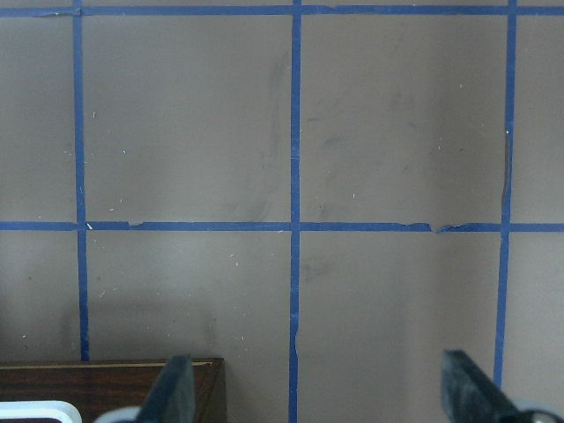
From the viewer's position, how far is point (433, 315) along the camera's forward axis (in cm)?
46.9

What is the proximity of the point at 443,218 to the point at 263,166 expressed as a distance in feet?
0.687

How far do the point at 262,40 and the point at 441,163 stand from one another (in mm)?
239

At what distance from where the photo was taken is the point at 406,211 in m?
0.459

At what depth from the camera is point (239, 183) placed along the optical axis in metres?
0.458

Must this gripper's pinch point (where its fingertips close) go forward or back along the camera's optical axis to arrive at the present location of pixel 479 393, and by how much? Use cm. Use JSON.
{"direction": "back", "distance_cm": 4.4}

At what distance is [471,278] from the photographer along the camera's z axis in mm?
465

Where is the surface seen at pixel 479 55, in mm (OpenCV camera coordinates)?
(214, -171, 444)

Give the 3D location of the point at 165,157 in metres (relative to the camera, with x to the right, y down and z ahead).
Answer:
(-0.132, -0.062, 0.457)

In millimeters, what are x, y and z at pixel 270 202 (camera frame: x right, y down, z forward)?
(-14, -12, 460)

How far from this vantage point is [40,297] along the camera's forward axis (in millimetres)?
471

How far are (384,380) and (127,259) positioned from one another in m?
0.328

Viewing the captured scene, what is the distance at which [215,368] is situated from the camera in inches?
17.78

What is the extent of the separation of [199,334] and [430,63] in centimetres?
39.9

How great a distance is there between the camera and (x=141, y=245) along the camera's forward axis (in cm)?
46.5

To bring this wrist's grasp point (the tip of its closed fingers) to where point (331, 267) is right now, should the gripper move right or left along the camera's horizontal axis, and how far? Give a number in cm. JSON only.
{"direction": "right", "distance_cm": 4.3}

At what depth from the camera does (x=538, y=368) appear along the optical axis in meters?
0.472

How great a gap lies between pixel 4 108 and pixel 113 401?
1.107 ft

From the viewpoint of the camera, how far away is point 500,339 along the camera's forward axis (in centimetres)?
47.0

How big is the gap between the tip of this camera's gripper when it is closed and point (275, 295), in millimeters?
311

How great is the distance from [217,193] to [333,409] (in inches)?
11.24

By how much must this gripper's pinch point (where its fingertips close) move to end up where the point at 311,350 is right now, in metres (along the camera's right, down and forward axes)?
(0.021, 0.101, 0.313)
